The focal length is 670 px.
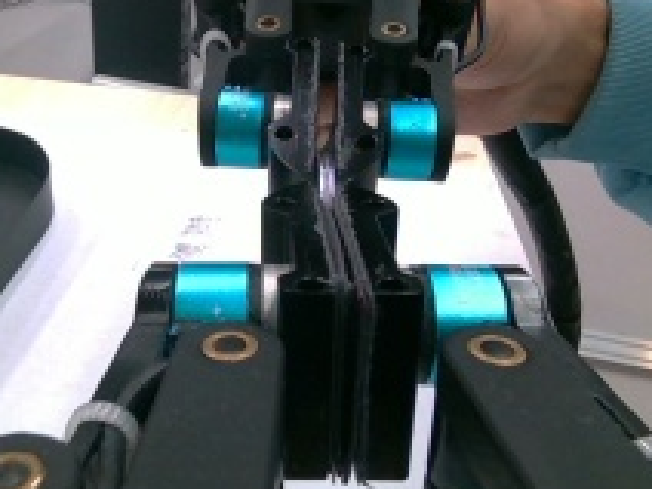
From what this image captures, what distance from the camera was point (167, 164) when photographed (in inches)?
18.69

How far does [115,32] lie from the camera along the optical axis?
1930 mm

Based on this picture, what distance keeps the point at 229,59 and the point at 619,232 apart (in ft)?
6.280

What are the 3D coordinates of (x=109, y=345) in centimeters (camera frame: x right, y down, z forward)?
(-10.7, 5.0, 32.1)

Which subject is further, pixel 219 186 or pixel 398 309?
pixel 219 186

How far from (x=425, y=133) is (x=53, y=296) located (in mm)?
273

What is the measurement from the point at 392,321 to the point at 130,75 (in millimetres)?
2096

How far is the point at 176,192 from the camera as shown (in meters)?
0.445

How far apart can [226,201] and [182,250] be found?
0.214ft

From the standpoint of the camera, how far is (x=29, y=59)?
7.221 feet

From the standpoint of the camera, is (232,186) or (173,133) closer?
(232,186)

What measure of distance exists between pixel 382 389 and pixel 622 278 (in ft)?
5.792

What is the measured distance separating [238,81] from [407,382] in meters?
0.082

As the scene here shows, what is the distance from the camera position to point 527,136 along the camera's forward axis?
253 mm

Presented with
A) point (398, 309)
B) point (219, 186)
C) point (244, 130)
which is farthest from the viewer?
point (219, 186)

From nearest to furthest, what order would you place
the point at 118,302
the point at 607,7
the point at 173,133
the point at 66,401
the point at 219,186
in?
the point at 607,7
the point at 66,401
the point at 118,302
the point at 219,186
the point at 173,133

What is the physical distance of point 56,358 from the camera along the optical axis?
1.013ft

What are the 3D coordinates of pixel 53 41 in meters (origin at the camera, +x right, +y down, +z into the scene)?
(-1.029, -0.768, 2.384)

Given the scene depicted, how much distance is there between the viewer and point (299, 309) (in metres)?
0.081

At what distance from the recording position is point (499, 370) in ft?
0.229

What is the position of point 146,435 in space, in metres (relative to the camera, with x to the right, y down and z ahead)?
(-0.016, 0.016, 0.057)

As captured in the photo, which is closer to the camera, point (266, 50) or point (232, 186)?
point (266, 50)

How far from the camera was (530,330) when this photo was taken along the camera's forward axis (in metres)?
0.082
